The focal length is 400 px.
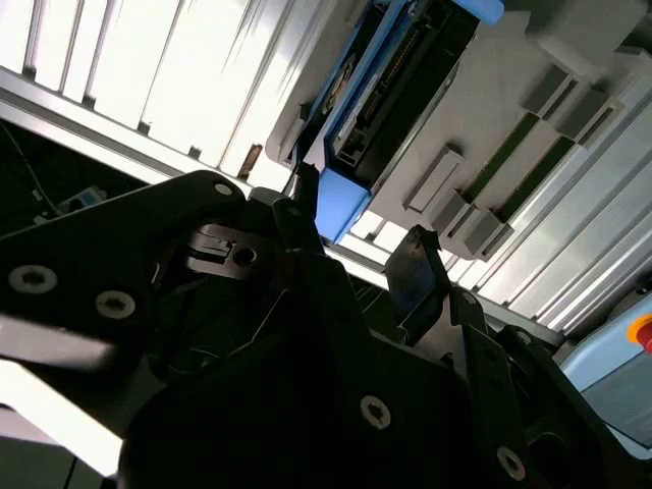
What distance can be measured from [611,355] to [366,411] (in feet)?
1.396

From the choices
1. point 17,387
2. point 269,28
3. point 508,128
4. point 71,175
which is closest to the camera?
point 17,387

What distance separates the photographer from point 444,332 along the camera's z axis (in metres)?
0.106

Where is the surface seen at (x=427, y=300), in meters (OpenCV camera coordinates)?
(0.031, 0.017, 0.121)

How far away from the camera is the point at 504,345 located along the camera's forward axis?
114 millimetres

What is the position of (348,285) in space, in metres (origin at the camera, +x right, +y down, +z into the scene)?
(0.005, 0.010, 0.089)

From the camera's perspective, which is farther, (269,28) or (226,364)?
(269,28)

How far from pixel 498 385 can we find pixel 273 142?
0.252m

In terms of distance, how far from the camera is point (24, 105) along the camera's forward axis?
28.5 centimetres

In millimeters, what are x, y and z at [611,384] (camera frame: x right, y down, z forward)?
(294, 146, 408)

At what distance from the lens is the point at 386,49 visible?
15.3cm

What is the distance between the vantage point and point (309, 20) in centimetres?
26.5

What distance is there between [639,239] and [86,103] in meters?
0.473

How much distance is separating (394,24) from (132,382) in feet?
0.509

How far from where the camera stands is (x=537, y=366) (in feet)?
0.347

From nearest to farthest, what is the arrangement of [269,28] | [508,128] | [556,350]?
[269,28] → [508,128] → [556,350]

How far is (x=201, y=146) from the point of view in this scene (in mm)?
306

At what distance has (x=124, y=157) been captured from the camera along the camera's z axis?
305mm

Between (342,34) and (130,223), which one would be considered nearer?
(130,223)

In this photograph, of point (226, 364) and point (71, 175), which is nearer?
point (226, 364)

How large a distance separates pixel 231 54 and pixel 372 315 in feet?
4.294

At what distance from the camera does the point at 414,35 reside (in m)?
0.134
